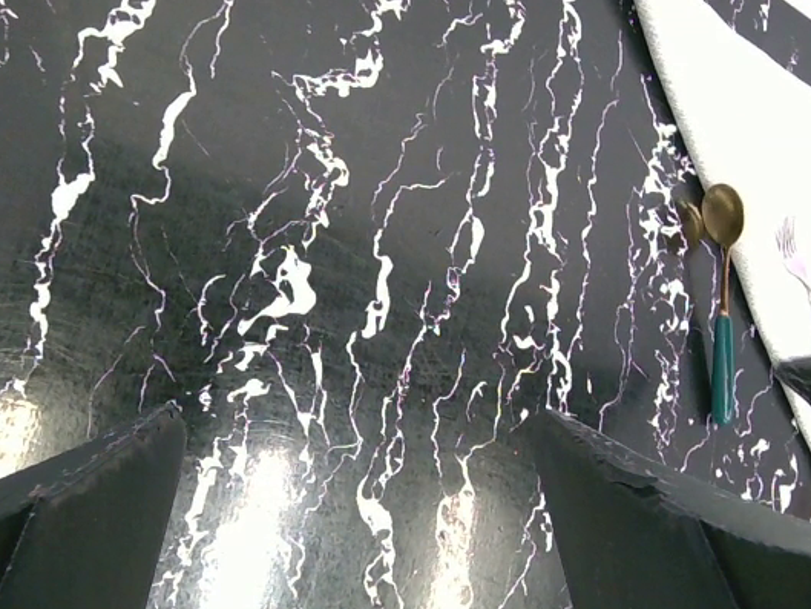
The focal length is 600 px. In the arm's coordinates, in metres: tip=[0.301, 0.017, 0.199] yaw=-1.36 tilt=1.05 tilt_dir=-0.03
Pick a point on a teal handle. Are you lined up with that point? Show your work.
Teal handle: at (724, 371)
Spot straight below the gripper: (230, 419)
Offset right in the picture ≈ 0.367 m
Offset up in the picture ≈ 0.041 m
Picture right, in the arm's axes = (cos(yaw), sin(yaw)) = (cos(-1.36), sin(-1.36)) = (0.209, -0.978)
Picture up, in the arm's axes = (-sin(yaw), cos(yaw)) = (0.978, 0.209)
Move = offset right × picture right + offset up × picture up = 0.367 × (0.209, -0.978) + 0.041 × (0.978, 0.209) = (0.117, -0.350) m
Goal = tip + move = (0.301, 0.017) + (0.117, -0.350) = (0.418, -0.333) m
Distance to move = √(0.117² + (-0.350)²) = 0.369 m
Lined up (within 0.02 m)? 0.369 ≥ 0.02, so no
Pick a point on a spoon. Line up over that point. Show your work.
Spoon: at (721, 206)
Spot straight below the gripper: (230, 419)
Offset right in the picture ≈ 0.367 m
Offset up in the picture ≈ 0.171 m
Picture right, in the arm's axes = (cos(yaw), sin(yaw)) = (cos(-1.36), sin(-1.36)) = (0.209, -0.978)
Picture up, in the arm's axes = (-sin(yaw), cos(yaw)) = (0.978, 0.209)
Move = offset right × picture right + offset up × picture up = 0.367 × (0.209, -0.978) + 0.171 × (0.978, 0.209) = (0.244, -0.323) m
Goal = tip + move = (0.301, 0.017) + (0.244, -0.323) = (0.545, -0.306) m
Distance to move = √(0.244² + (-0.323)²) = 0.405 m
Lined up before the move (within 0.02 m)? 0.405 ≥ 0.02, so no
